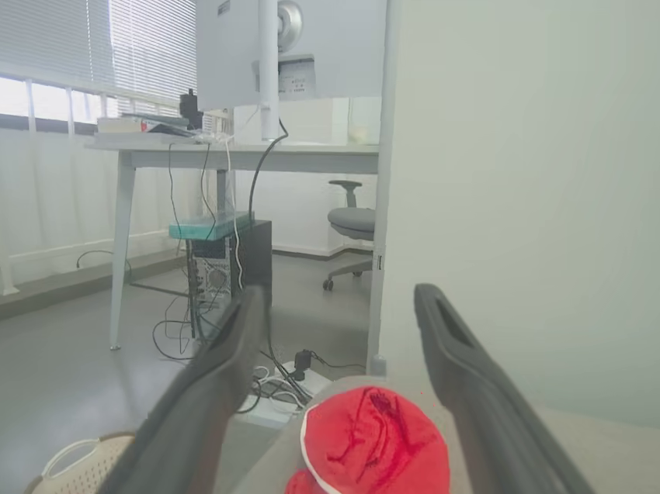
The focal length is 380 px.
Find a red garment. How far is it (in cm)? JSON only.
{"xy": [372, 485], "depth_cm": 38.0}
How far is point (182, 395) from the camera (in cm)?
6.8
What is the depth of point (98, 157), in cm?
231.2
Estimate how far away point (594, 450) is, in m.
0.45
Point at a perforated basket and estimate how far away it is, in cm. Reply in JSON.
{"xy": [64, 485], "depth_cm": 70.5}
